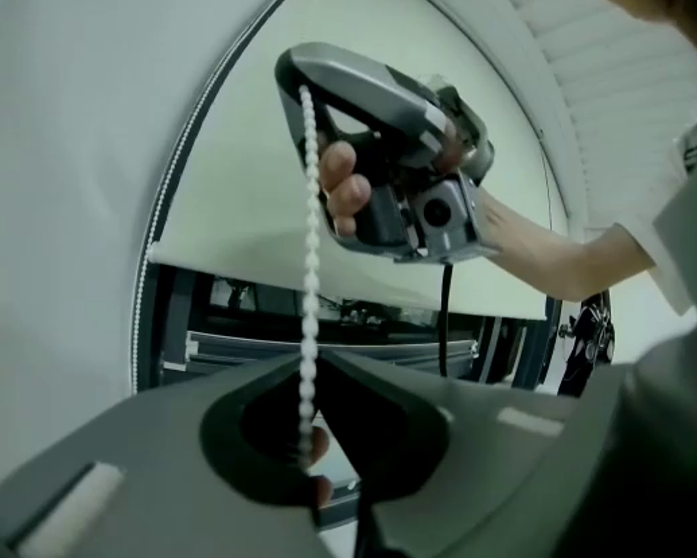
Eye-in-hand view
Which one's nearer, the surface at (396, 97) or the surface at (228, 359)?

The surface at (396, 97)

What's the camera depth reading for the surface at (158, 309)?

Around 17.9 centimeters

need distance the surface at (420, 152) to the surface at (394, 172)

Around 2.6 centimeters

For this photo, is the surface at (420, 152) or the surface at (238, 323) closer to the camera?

The surface at (420, 152)

